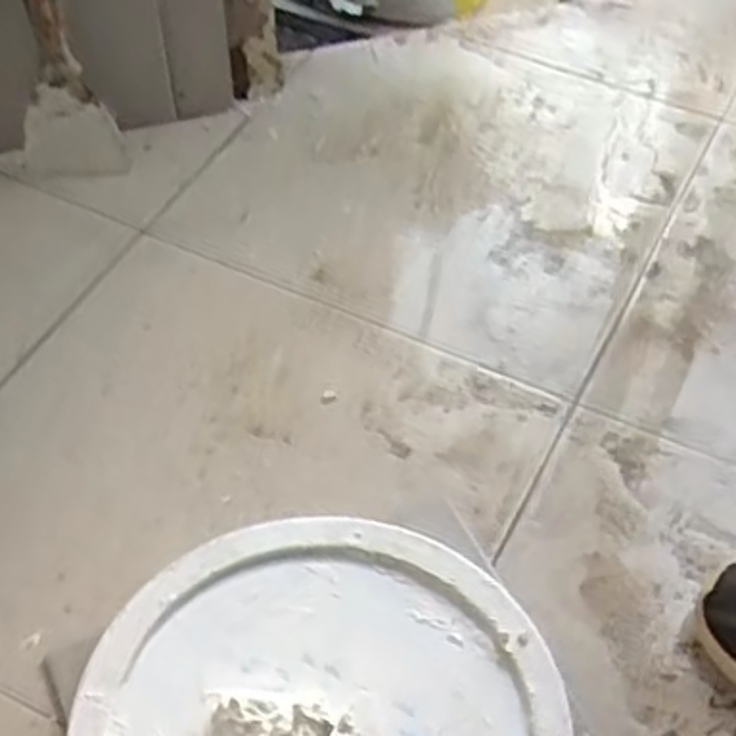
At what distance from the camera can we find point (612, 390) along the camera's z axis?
34.35 inches

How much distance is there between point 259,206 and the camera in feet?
3.400

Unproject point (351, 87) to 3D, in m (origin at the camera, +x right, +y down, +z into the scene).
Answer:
(-0.017, -0.287, 1.149)

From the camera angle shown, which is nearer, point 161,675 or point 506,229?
point 161,675

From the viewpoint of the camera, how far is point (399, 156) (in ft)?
3.574

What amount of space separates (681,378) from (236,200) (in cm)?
44.3

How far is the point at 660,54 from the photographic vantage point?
118.4cm

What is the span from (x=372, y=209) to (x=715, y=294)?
32.2 cm

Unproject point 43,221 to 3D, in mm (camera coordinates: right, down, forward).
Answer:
(-299, -133, 1012)

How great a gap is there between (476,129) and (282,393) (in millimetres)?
409

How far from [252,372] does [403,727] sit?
0.329m

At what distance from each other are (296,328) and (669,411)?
0.311m

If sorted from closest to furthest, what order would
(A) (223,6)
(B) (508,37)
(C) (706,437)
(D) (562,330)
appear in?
(C) (706,437)
(D) (562,330)
(A) (223,6)
(B) (508,37)

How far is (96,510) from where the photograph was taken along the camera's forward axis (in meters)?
0.788

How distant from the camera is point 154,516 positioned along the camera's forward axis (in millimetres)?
784

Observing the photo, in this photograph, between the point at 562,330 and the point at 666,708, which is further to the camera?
the point at 562,330

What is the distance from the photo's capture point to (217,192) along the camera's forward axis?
41.31 inches

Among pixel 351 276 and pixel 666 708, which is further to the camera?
pixel 351 276

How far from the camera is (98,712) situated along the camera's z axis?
2.129ft

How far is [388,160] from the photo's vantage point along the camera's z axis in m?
1.086

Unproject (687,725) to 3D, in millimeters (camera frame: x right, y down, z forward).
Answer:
(207, 231, 681)

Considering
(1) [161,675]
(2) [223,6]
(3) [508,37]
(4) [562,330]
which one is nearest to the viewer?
(1) [161,675]

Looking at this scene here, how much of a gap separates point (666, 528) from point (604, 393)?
5.26 inches
